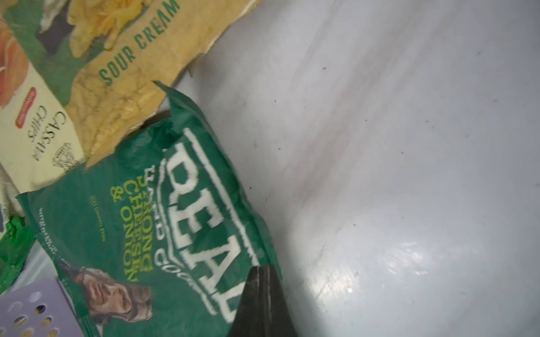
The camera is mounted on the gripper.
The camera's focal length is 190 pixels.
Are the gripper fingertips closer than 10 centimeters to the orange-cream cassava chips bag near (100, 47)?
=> no
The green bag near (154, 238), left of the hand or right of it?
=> left
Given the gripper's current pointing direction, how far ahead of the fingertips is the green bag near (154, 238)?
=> 3.8 centimeters
